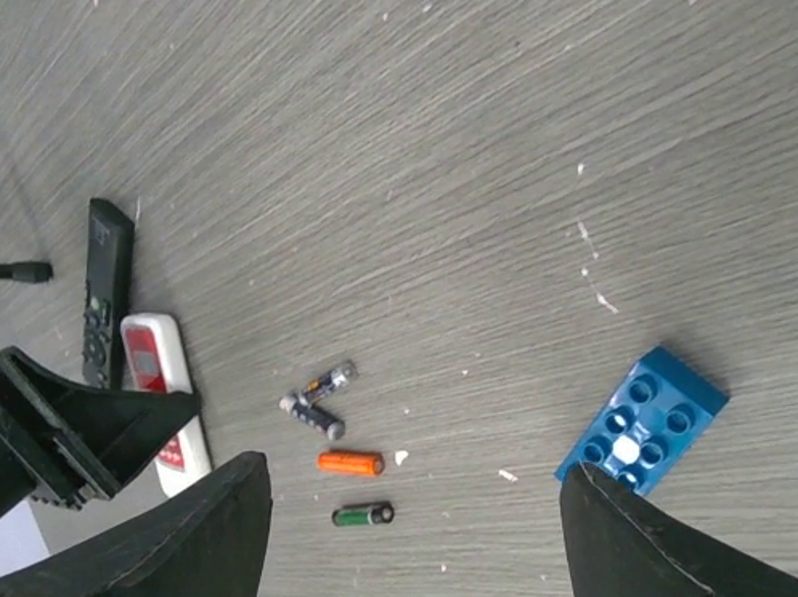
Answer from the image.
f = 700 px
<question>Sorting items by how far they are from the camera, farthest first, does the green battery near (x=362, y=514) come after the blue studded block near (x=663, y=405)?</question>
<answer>No</answer>
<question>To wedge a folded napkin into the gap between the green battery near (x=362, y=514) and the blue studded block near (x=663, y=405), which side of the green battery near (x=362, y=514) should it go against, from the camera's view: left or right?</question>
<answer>Right</answer>
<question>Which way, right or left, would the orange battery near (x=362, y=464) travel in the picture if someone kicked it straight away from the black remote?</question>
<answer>Right</answer>
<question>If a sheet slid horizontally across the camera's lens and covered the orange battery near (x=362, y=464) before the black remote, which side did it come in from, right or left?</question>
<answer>Right</answer>
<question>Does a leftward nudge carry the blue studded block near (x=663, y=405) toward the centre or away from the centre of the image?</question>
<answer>Toward the centre</answer>
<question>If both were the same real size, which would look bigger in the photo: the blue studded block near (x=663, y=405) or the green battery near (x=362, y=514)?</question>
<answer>The blue studded block</answer>
